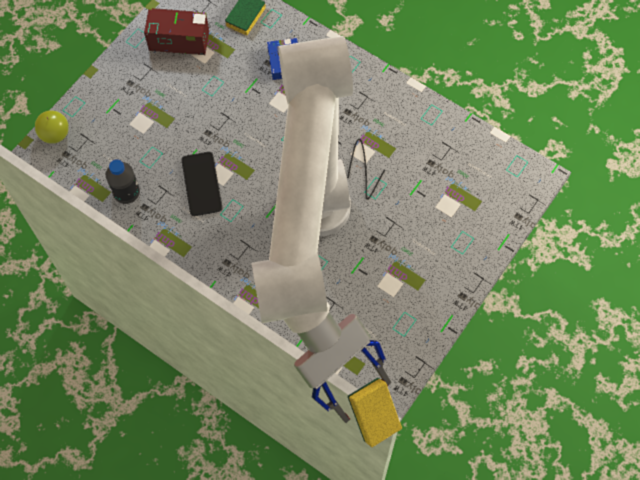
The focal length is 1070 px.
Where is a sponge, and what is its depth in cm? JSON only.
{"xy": [374, 412], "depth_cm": 194.2}
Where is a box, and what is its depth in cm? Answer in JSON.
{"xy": [176, 31], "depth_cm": 242.2}
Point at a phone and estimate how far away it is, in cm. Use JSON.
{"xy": [201, 183], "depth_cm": 234.6}
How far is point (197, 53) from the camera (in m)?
2.480
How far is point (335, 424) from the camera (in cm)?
232.4
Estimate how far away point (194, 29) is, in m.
2.424
